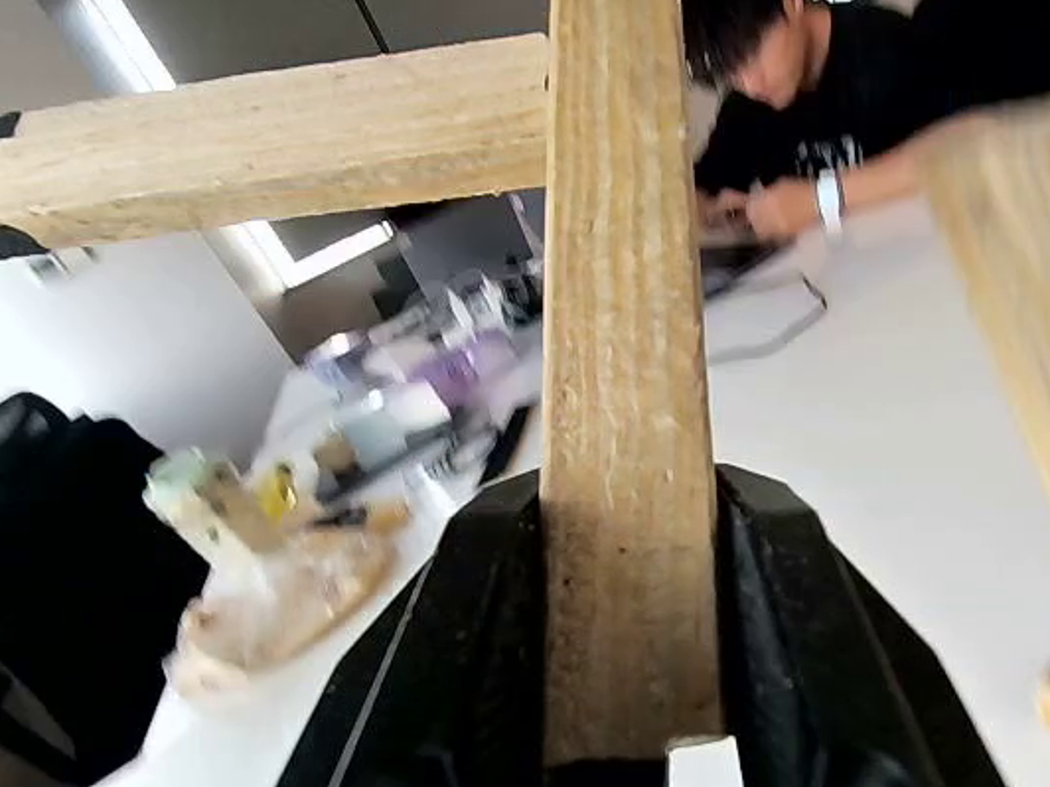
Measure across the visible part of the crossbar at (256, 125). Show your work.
Actual size ≈ 2.9 cm
Edges: (249, 74), (269, 217)
Size in the image = sqrt((269 - 249)^2 + (217 - 74)^2) = 144 px
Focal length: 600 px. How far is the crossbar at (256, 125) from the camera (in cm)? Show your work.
Distance from the camera = focal length * actual size / size in the image = 600 * 2.9 / 144 = 12.1 cm
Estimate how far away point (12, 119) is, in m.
0.125
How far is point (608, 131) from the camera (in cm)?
9.6
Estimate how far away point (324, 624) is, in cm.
53.2
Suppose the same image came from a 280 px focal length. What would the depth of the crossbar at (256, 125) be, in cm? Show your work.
Distance from the camera = focal length * actual size / size in the image = 280 * 2.9 / 144 = 5.6 cm
